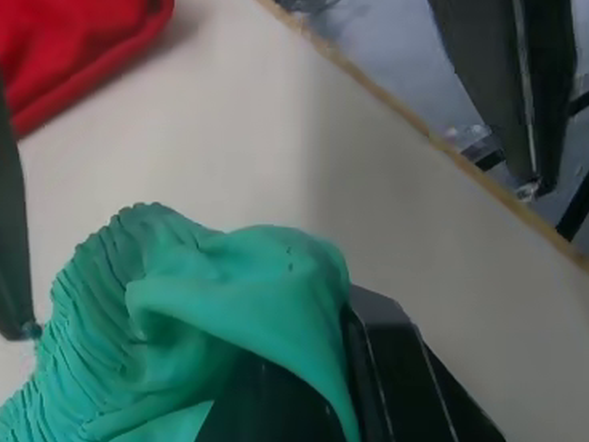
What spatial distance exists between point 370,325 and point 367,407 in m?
0.013

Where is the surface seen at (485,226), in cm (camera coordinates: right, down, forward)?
(5.2, 0.2, 17.8)

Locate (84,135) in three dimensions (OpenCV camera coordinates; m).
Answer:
(-0.081, -0.033, 0.239)

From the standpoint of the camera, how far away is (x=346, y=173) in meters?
0.201

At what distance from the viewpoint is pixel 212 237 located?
9.6 centimetres

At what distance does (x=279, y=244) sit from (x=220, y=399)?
3.2 centimetres

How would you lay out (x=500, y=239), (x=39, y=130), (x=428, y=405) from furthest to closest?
(x=39, y=130) → (x=500, y=239) → (x=428, y=405)

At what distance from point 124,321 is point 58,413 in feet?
0.063

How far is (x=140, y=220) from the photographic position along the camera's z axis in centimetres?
10.5

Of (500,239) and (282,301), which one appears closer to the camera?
(282,301)

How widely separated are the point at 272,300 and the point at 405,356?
0.018 metres

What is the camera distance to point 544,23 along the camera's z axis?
0.089 meters

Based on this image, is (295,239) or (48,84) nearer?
(295,239)

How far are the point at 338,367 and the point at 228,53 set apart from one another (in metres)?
0.203

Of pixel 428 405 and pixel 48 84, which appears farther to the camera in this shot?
pixel 48 84

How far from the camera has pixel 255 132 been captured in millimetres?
222

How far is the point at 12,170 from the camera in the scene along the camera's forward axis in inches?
3.66

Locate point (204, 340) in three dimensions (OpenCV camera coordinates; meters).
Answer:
(-0.013, 0.017, 0.086)

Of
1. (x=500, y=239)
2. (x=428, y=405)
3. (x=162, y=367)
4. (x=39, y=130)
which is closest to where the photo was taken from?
(x=428, y=405)

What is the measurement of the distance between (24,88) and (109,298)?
180 mm

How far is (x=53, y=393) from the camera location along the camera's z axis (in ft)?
0.319

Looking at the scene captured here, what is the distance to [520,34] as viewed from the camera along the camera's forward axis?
9.0cm

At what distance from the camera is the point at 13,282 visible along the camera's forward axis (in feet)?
0.279
